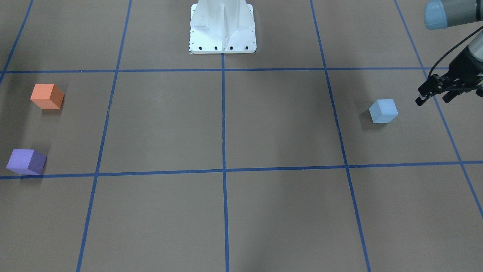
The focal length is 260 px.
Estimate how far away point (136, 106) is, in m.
0.912
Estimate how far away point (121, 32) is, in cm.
105.0
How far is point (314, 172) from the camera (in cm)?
84.4
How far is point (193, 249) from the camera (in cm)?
73.1
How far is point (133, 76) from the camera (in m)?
0.963
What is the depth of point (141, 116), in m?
0.891
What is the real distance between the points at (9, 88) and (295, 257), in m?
1.111
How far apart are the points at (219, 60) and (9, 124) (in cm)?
73.8
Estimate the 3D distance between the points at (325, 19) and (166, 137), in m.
0.838
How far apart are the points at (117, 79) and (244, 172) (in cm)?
57.8
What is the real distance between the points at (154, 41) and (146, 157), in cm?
48.7
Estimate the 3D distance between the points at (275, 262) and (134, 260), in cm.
39.0
